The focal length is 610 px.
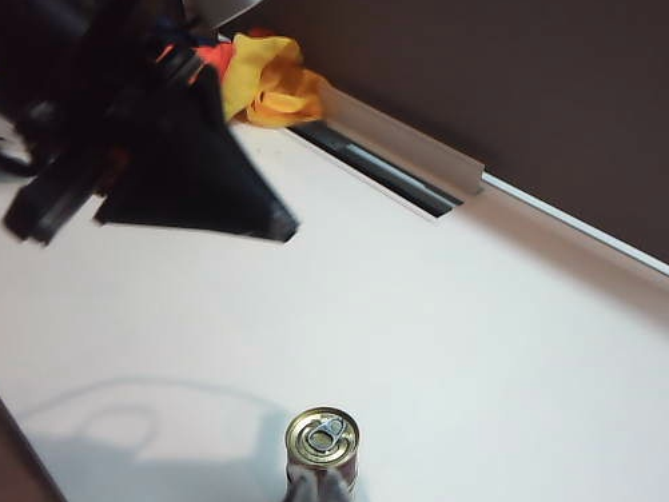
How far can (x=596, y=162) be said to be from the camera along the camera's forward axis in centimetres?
78.4

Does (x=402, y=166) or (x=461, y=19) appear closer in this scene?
(x=461, y=19)

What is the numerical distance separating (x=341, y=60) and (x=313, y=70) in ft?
0.282

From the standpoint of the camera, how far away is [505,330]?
2.284 ft

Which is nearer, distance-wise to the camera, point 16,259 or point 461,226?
point 16,259

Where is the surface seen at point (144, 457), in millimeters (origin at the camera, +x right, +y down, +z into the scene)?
(-167, 183, 556)

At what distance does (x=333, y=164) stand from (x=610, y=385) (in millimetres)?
537

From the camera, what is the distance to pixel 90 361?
64.3 cm

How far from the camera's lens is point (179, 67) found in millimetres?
268

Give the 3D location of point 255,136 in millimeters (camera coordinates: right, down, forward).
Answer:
(-133, -194, 1041)

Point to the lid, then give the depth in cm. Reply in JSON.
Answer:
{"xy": [323, 437], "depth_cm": 45.1}

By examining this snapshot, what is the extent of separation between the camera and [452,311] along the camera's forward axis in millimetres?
718

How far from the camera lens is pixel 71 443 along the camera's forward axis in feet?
1.850

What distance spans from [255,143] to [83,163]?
0.790 metres

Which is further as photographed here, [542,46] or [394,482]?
[542,46]

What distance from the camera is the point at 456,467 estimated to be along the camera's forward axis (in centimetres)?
55.3

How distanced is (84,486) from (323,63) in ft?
2.671

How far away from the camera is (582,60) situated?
0.740 m
